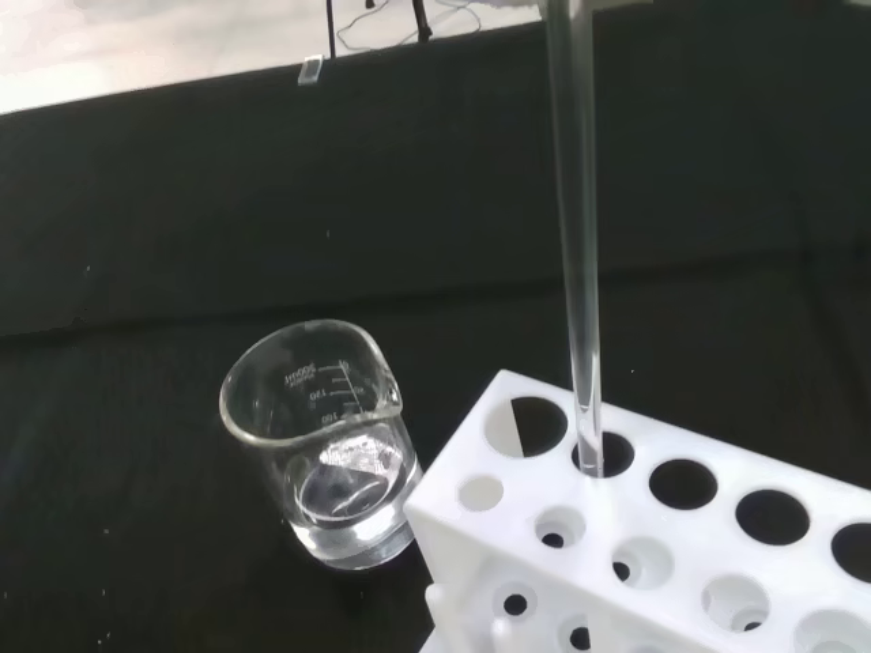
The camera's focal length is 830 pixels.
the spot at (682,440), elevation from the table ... 89 mm.
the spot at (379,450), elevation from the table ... 64 mm.
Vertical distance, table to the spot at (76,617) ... 0 mm.
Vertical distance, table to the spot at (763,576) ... 88 mm.
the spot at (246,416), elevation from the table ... 84 mm.
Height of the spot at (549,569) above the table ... 87 mm.
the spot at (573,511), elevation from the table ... 87 mm.
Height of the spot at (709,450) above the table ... 89 mm.
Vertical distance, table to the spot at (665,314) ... 0 mm.
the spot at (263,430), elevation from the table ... 70 mm.
